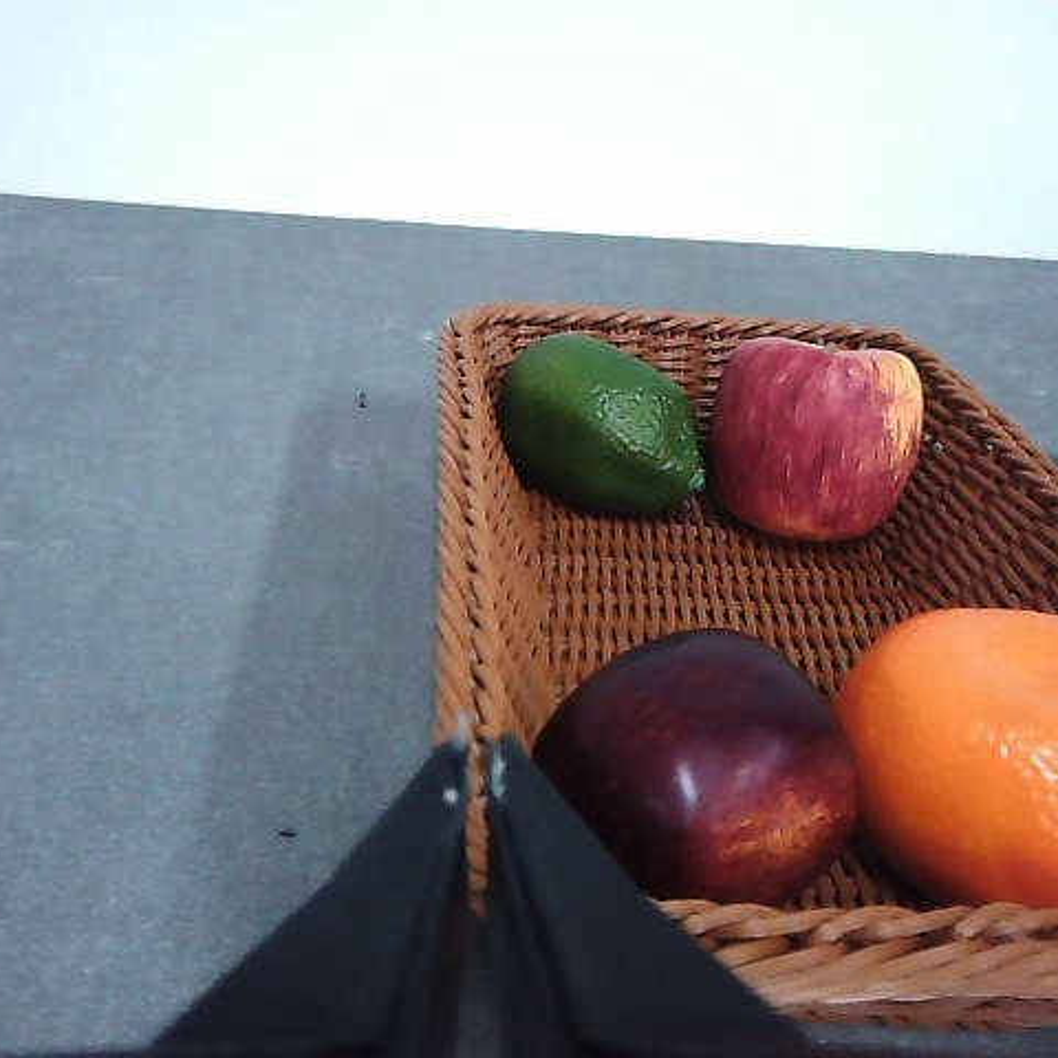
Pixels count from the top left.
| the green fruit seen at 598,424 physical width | 0.081 metres |
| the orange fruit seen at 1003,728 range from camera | 0.210 metres |
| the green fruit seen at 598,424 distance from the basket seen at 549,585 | 0.059 metres |
